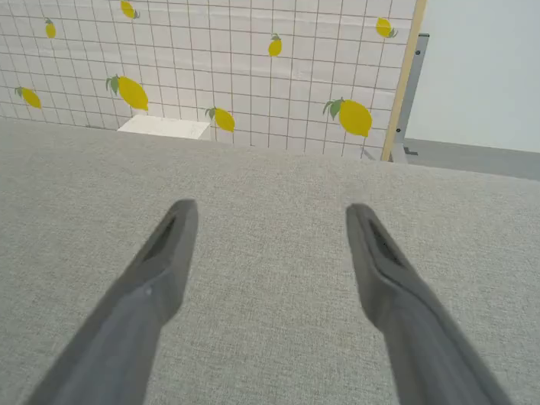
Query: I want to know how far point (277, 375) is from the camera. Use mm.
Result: 228 millimetres.
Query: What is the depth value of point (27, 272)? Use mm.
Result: 277 millimetres.
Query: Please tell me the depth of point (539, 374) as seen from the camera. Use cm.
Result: 23.5 centimetres.
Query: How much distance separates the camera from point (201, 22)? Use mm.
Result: 838 millimetres.
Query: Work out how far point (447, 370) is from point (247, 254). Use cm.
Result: 23.9 centimetres.
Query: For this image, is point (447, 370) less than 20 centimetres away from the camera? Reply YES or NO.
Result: YES.
